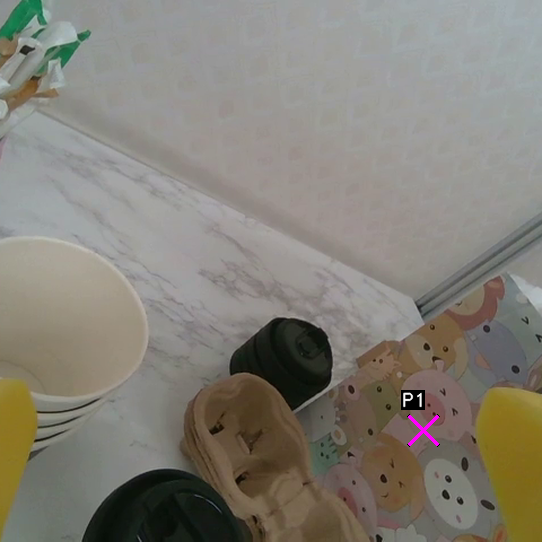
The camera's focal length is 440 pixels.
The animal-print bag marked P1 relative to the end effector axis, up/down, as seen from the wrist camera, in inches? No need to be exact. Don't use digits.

Nine inches down

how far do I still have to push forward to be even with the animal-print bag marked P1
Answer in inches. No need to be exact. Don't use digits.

Seven inches

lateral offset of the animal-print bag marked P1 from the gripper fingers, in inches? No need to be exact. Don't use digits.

Six inches right

